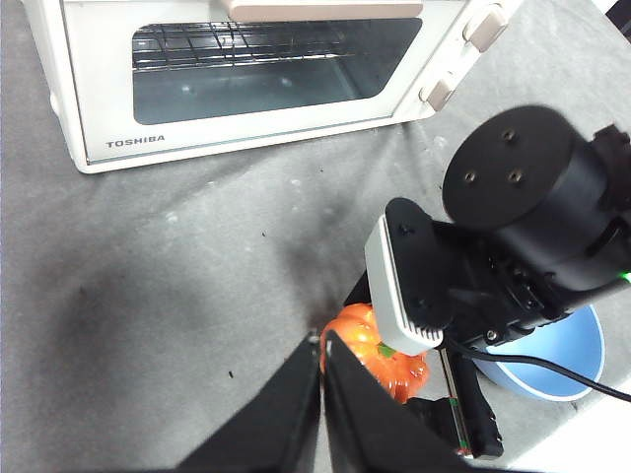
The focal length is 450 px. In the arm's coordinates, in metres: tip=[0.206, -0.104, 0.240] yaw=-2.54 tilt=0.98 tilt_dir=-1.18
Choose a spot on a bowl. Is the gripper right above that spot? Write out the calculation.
Bowl: at (570, 342)
Going straight down, the gripper lands at: (231, 448)
Gap right in the image ~ 0.298 m
Gap up in the image ~ 0.097 m
Image right, in the arm's axes = (cos(yaw), sin(yaw)) = (cos(-2.54), sin(-2.54)) = (-0.824, -0.566)
Image up, in the arm's axes = (-sin(yaw), cos(yaw)) = (0.566, -0.824)
Move = gap right * image right + gap up * image up = 0.298 * (-0.824, -0.566) + 0.097 * (0.566, -0.824) = (-0.191, -0.249) m
Goal = tip + move = (0.206, -0.104) + (-0.191, -0.249) = (0.015, -0.353) m
Distance to move = sqrt((-0.191)**2 + (-0.249)**2) = 0.314 m
Lined up (within 0.02 m)? 0.314 >= 0.02, so no
